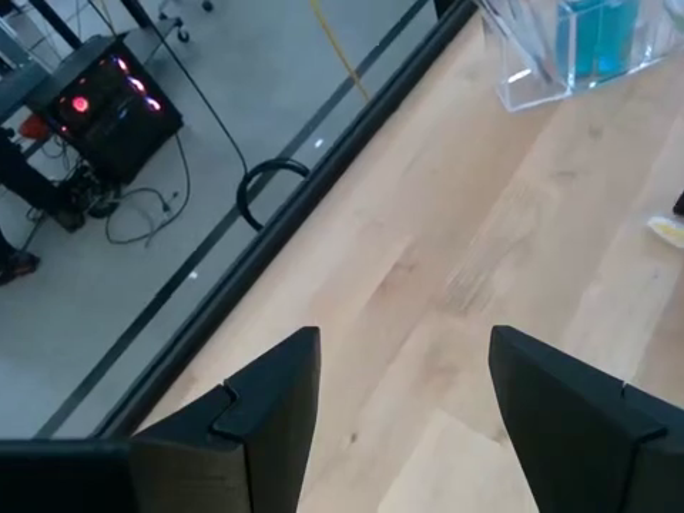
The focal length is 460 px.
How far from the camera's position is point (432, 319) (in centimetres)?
34.5

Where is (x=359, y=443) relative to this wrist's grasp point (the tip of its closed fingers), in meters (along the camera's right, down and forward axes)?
(-0.002, 0.108, 0.205)

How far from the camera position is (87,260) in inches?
81.35

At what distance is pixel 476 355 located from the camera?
31.7cm

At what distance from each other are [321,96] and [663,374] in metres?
2.07

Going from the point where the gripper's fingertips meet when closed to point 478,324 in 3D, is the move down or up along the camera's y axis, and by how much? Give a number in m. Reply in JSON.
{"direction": "down", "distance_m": 0.029}

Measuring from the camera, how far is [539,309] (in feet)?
1.04

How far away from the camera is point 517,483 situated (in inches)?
10.44

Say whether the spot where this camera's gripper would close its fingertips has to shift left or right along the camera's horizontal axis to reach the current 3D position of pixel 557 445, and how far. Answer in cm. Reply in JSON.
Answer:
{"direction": "right", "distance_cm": 2.2}

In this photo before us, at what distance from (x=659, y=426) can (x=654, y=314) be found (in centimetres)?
28.0

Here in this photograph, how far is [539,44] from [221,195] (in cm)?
172.5

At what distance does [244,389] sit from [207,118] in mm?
2526

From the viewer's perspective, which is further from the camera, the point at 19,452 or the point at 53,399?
the point at 53,399

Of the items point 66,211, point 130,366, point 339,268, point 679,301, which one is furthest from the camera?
point 66,211

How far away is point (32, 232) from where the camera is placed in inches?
93.10

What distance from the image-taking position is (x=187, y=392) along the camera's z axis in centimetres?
39.0

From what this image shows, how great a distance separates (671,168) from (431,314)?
215 mm

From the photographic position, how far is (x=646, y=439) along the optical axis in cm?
5.6

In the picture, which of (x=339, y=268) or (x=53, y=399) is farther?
(x=53, y=399)

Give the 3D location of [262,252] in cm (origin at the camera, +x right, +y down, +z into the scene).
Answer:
(-7.3, -0.3, 43.2)

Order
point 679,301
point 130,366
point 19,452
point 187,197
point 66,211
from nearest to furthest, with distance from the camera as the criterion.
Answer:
point 19,452
point 679,301
point 130,366
point 187,197
point 66,211

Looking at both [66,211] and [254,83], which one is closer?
[66,211]

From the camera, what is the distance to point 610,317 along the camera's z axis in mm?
297

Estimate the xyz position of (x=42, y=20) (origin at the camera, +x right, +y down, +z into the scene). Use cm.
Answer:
(-171.7, -135.2, 270.0)

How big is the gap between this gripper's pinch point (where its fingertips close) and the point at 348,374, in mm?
246

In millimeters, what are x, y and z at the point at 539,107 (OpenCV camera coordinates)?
(185, -140, 425)

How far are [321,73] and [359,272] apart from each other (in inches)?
81.95
